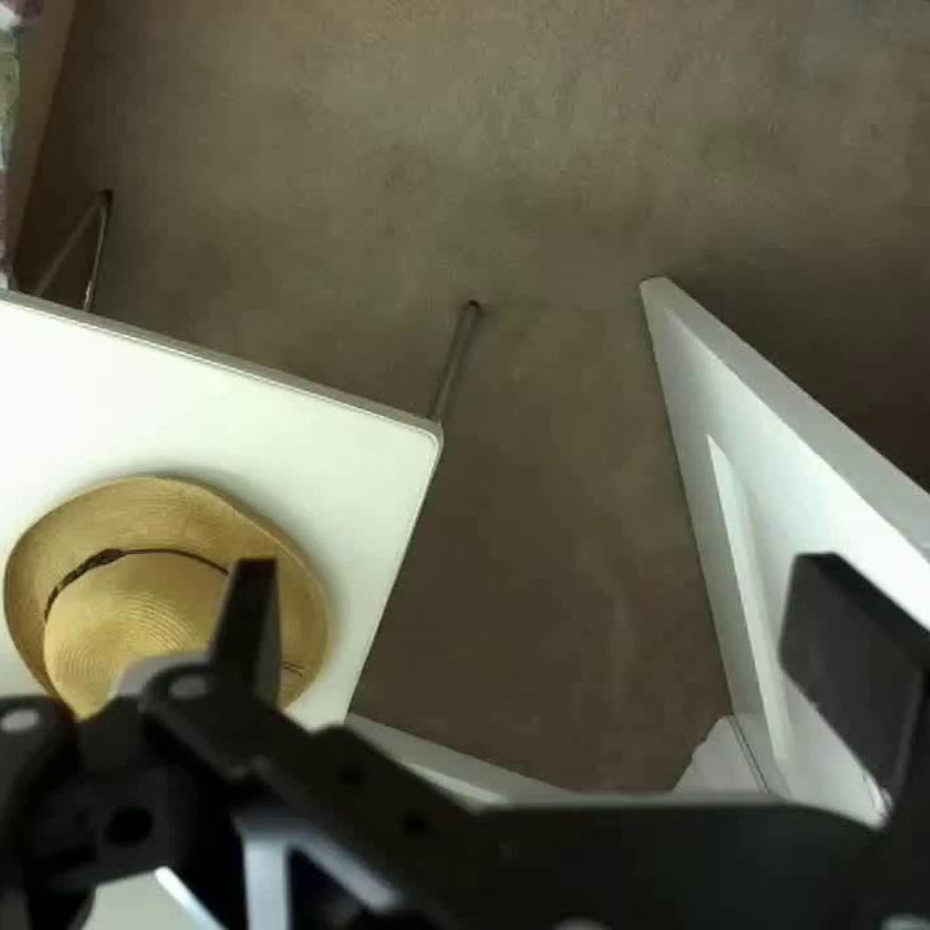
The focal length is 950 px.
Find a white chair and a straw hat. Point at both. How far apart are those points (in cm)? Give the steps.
White chair: pixel (147, 386), depth ≈ 81.0 cm
Straw hat: pixel (142, 619), depth ≈ 79.4 cm
Offset in the image plane ≈ 19.6 cm
Depth offset = 81.0 − 79.4 = 1.6 cm
Total distance = √(offset in the image plane² + depth offset²) = √(19.6² + 1.6²) = 19.7 cm
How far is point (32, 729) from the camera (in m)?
0.105
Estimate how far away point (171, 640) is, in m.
0.794
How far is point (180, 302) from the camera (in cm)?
125.3
